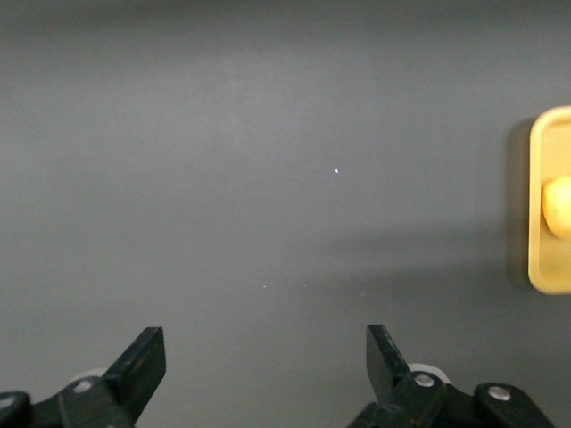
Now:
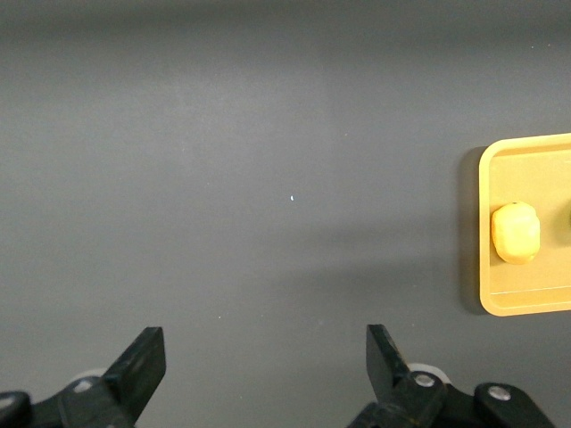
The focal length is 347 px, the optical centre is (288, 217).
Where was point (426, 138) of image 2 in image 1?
[473, 110]
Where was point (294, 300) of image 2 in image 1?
[337, 271]
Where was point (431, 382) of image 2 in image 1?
on the gripper
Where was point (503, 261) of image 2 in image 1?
[554, 237]
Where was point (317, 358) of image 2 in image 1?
[357, 330]
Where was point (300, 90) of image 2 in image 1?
[346, 63]
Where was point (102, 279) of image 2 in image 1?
[155, 247]
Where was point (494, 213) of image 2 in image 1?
[546, 187]
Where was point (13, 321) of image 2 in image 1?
[77, 284]
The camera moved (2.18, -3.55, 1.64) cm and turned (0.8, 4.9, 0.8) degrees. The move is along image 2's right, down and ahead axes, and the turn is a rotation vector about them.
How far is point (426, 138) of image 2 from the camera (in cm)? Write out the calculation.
In image 1: (473, 110)
Lens distortion: small
With the camera's turn undone = (473, 110) rotated by (-0.8, -4.9, -0.8) degrees = (434, 117)
Shift in y = 117 - 138 = -21 px
Pixels from centre = 117 - 217 = -100 px
Depth = (focal length * move down - pixels from centre * move ahead) / shift = (347 * (-3.55) - (-100) * 1.64) / (-21) = (-1231.85 - (-164)) / (-21) = -1067.85 / (-21) = 50.8 cm
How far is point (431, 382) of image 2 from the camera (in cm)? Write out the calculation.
In image 1: it moves with the camera, so can't triangulate
Depth: about 10.4 cm
